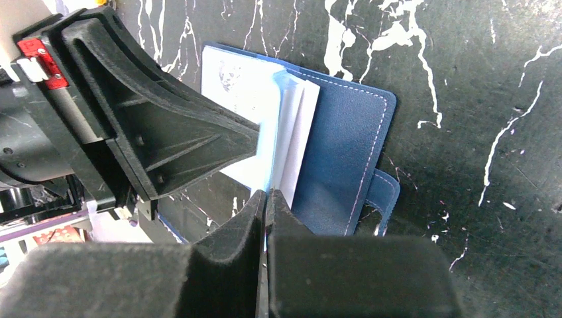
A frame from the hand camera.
<question>How far away from the viewer does the spot at pixel (441, 83) sit (inches)? Format: JSON</question>
<answer>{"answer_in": 5.0}</answer>
<question>How far into the scene is the spot at pixel (281, 46), counting from the camera (inches)? Format: JSON</question>
<answer>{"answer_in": 7.1}</answer>
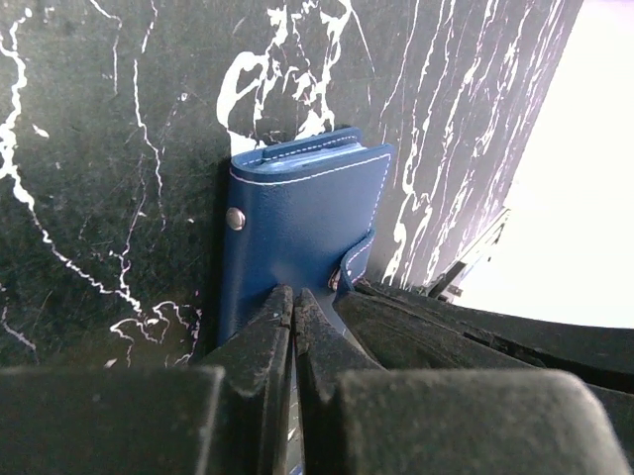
<question>How far away from the viewer does the spot at pixel (347, 351) sit (inches)? Format: JSON</question>
<answer>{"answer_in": 3.4}</answer>
<question>How far into the scene is the spot at pixel (199, 245), counting from the camera (inches)? Format: JSON</question>
<answer>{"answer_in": 4.9}</answer>
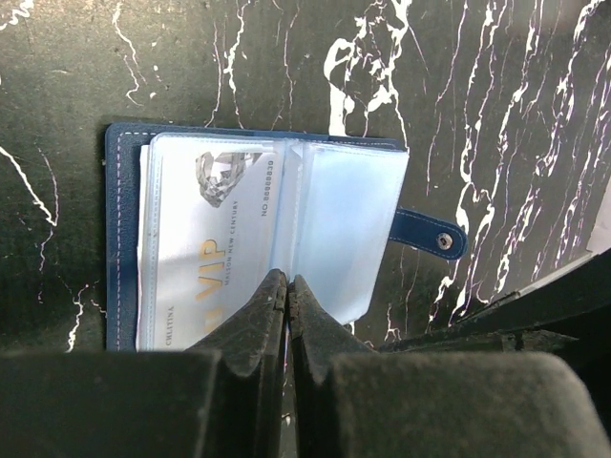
<question>How far away from the viewer does the spot at pixel (603, 99) sit (inches)? Format: JSON</question>
<answer>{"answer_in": 17.9}</answer>
<question>How far into the scene is the spot at pixel (268, 244), counting from the camera (inches)? Format: JSON</question>
<answer>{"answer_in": 7.5}</answer>
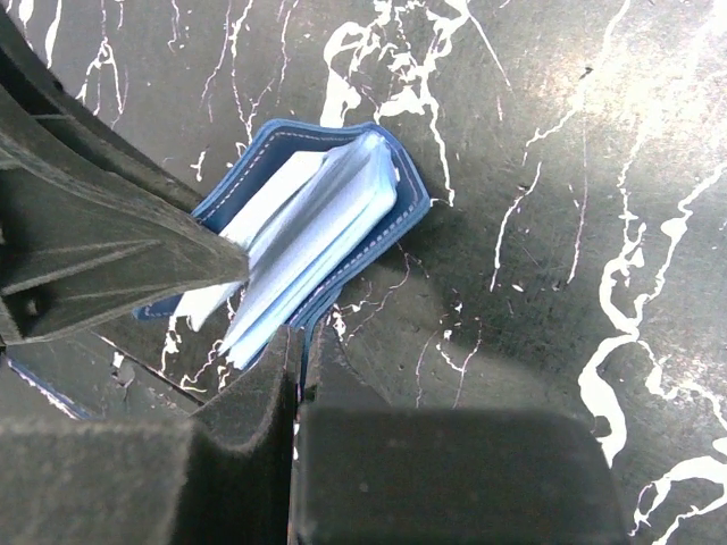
<question>How far away from the viewer does the spot at pixel (423, 203) sit (inches)? Format: JSON</question>
<answer>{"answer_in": 6.4}</answer>
<question>How far into the scene is the spot at pixel (621, 340), counting from the camera (inches)? Format: JSON</question>
<answer>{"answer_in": 7.6}</answer>
